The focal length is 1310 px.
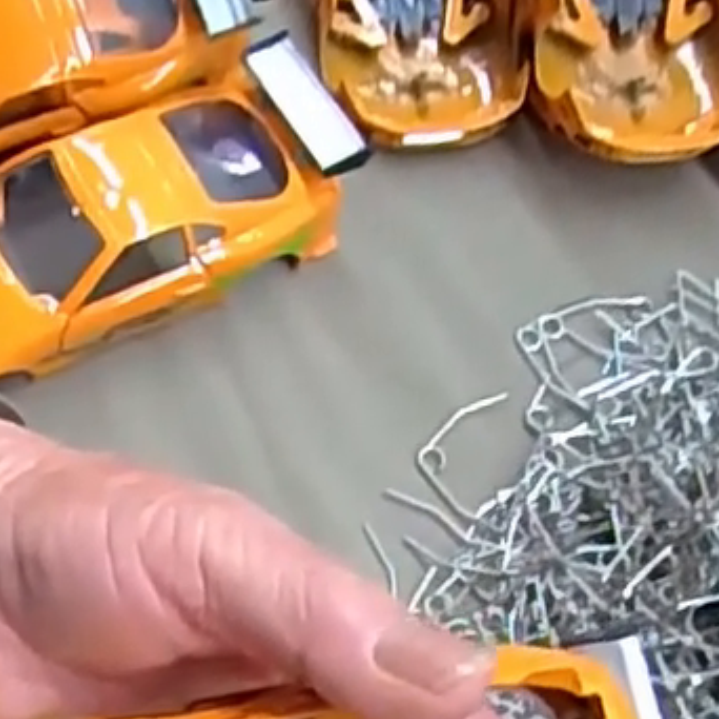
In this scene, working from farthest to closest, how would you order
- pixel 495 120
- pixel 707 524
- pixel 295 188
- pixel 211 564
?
1. pixel 495 120
2. pixel 295 188
3. pixel 707 524
4. pixel 211 564

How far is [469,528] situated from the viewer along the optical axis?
0.310 metres

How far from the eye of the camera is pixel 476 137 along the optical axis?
36.7 cm

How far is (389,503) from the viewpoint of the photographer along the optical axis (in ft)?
1.026

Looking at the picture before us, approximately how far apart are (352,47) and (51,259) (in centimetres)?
10.6

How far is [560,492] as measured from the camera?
31.2 centimetres

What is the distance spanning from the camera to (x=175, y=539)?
0.217m

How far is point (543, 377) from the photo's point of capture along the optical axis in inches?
13.16

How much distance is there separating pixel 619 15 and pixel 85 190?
0.501 ft

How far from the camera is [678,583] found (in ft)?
0.931

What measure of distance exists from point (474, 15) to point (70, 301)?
151mm

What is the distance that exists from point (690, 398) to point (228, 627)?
0.156 metres

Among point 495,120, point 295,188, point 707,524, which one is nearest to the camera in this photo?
point 707,524

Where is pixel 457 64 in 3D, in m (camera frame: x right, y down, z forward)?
(0.028, -0.084, 0.377)

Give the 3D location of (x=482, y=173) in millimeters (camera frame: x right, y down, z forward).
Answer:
(34, -51, 367)

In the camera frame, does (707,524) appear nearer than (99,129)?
Yes

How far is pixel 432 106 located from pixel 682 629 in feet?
0.532

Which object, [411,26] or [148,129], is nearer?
[148,129]

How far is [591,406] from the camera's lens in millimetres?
331

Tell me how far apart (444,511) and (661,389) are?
0.064 meters

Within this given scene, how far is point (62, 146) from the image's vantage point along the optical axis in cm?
31.8

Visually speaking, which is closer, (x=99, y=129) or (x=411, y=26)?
(x=99, y=129)

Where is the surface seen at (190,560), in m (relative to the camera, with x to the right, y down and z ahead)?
(-0.028, 0.033, 0.215)
